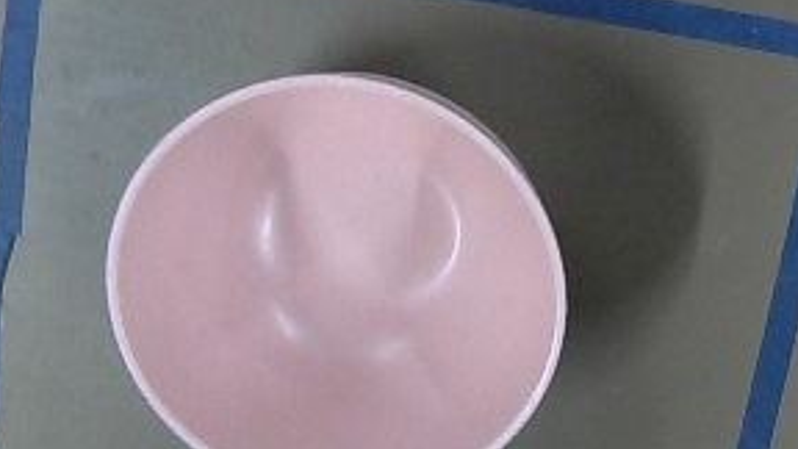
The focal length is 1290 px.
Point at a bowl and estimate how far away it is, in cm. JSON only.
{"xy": [336, 281], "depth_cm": 38.6}
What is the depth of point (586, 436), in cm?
40.1
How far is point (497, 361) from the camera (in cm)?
36.1
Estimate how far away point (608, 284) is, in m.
0.388
